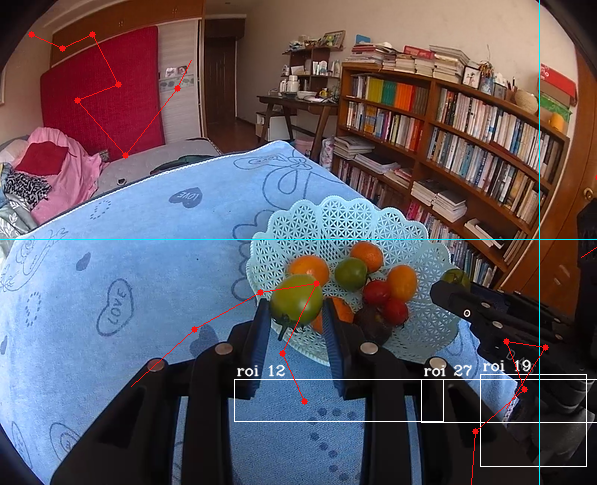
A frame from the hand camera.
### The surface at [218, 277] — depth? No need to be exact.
Approximately 257 millimetres.

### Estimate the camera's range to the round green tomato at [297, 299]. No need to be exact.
Approximately 112 millimetres.

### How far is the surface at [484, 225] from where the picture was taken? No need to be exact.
Approximately 1028 millimetres.

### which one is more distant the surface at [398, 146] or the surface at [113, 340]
The surface at [398, 146].

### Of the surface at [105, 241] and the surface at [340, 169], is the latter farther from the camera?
Yes.

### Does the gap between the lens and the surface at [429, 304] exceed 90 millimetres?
Yes.

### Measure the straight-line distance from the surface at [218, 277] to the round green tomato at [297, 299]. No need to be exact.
Approximately 171 millimetres.

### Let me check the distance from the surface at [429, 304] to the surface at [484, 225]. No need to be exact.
Approximately 1296 millimetres.

